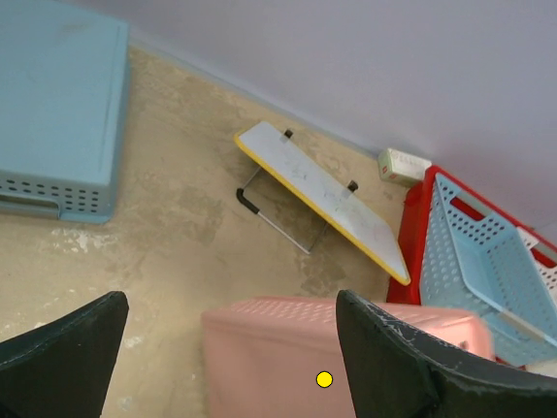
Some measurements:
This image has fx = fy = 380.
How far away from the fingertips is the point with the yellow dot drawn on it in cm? 16.6cm
